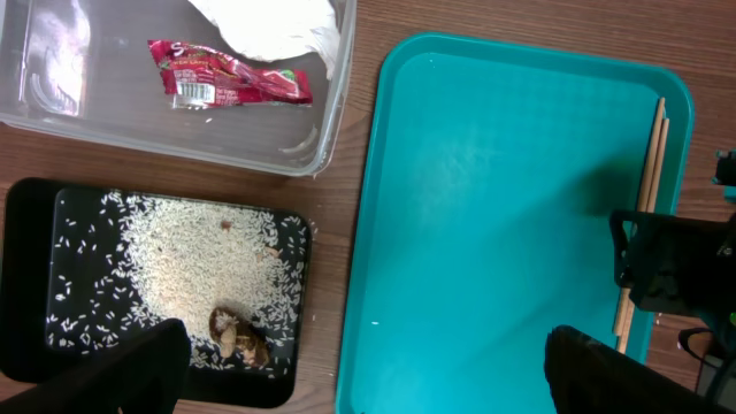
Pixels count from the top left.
shift to point the fingers at the white tissue (metres)	left 0.078, up 0.071
side shift to align with the black tray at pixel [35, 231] (metres)	left 0.315
sideways alignment to the red wrapper (metres)	left 0.123
Fingers up or down in cam image for the red wrapper	up
remaining end effector advance to the black tray (metres)	0.233
distance from camera to the red wrapper (metres)	0.334
